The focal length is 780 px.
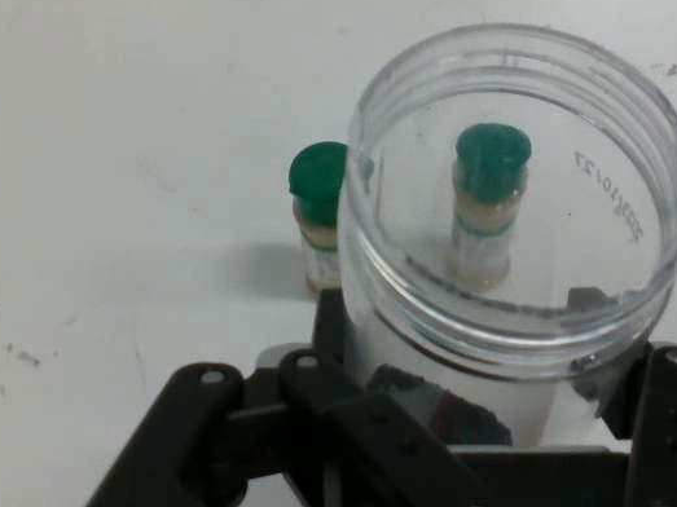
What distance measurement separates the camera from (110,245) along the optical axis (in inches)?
18.85

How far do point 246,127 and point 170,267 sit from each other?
117 mm

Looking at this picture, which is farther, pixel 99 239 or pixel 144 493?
pixel 99 239

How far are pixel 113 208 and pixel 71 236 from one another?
1.18 inches

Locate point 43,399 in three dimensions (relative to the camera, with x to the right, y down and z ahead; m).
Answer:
(-0.158, 0.078, 0.424)

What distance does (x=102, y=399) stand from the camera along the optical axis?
16.60 inches

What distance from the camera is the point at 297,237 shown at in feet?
1.55

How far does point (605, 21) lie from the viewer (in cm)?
56.0

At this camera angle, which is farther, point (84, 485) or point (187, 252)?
point (187, 252)

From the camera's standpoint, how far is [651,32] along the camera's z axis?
1.804 ft

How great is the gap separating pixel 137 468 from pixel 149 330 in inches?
13.36

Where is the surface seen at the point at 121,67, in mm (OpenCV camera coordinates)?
(-157, -135, 567)

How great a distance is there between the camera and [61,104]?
54.9 centimetres

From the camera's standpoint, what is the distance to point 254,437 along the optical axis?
0.14 metres

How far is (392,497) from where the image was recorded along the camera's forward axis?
4.03 inches

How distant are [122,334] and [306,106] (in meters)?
0.20

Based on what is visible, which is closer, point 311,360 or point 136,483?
point 136,483

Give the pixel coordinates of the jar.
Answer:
[521,226]
